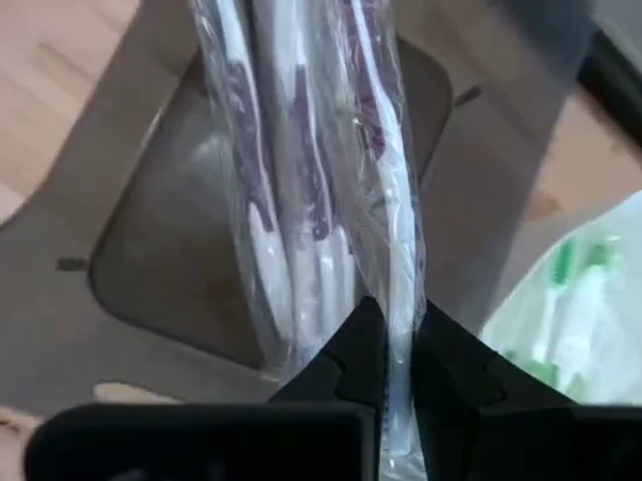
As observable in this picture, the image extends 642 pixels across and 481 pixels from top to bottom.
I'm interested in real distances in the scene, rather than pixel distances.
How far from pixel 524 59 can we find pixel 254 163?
16.8cm

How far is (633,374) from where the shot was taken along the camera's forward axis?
0.199 meters

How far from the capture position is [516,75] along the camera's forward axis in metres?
0.230

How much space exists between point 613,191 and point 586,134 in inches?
1.49

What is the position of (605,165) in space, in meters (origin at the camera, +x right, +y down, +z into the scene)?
(0.168, -0.045, 0.243)

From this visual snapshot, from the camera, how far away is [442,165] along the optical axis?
21.9 centimetres

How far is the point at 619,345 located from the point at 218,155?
0.685 feet

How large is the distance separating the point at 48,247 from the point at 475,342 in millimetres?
174

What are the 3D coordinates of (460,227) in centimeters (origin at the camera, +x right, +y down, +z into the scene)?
(7.3, -0.7, 22.1)

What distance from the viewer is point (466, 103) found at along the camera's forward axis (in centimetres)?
22.3

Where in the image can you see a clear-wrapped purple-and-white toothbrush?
(375, 159)

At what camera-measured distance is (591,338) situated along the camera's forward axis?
0.192 meters

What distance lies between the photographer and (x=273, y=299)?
168mm

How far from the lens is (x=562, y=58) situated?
235 mm

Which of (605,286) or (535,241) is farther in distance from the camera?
(535,241)

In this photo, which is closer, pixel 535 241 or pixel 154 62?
pixel 154 62

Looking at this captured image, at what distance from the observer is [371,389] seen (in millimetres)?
62
